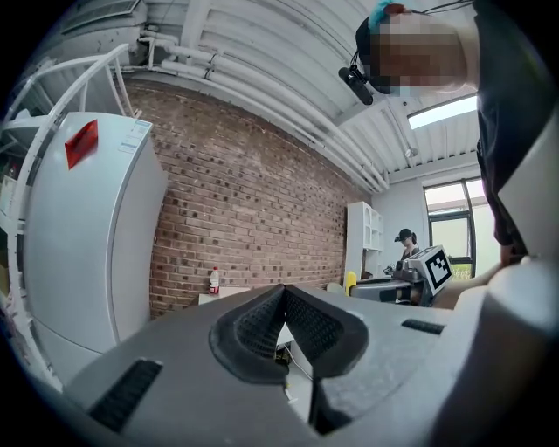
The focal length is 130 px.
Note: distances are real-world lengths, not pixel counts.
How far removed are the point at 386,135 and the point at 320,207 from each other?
1.692m

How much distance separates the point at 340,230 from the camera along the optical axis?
1864 millimetres

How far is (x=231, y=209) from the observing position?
3.350ft

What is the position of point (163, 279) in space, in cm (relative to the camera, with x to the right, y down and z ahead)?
(-81.4, 40.0, 68.8)

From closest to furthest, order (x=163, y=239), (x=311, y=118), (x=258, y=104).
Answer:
(x=163, y=239) → (x=258, y=104) → (x=311, y=118)

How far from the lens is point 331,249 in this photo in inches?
66.99

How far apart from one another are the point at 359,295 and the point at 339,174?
2219mm

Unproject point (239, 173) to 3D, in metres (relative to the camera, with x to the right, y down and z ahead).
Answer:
(-0.365, -0.424, 1.080)

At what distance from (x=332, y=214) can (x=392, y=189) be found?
204.0cm

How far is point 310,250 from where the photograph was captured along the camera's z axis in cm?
147.3

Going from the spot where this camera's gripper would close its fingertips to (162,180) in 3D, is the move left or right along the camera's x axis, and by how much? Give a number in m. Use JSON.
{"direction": "left", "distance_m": 0.708}

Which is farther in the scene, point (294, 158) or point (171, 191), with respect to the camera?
point (294, 158)

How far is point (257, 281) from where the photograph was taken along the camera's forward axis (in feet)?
3.544

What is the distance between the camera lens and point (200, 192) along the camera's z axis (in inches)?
35.11

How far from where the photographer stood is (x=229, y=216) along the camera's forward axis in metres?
1.004

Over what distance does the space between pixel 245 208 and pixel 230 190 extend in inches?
7.66

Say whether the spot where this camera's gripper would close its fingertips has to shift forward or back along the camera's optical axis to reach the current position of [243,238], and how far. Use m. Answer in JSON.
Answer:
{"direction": "forward", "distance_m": 0.943}

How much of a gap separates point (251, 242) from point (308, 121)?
1429mm

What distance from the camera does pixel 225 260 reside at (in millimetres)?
956

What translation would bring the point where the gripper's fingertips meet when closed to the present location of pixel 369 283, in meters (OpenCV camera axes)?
(0.165, 0.067, 0.108)

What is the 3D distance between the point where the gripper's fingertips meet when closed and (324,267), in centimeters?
166.4

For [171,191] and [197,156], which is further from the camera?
[197,156]

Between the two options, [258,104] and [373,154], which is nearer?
[258,104]

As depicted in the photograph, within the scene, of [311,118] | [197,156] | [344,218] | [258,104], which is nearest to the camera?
[197,156]

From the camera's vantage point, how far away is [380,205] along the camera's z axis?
2636mm

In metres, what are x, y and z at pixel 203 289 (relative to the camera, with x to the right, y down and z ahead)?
(-0.583, 0.501, 0.832)

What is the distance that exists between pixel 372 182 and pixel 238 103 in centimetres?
262.0
